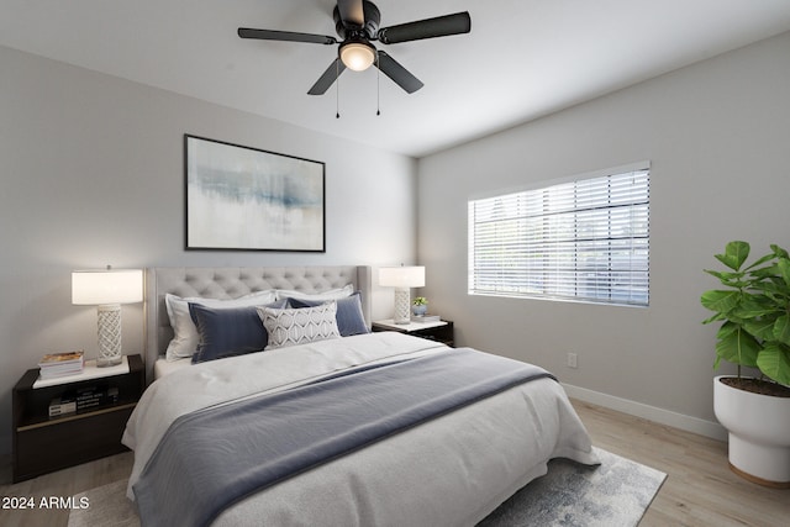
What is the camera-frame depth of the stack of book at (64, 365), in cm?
221.3
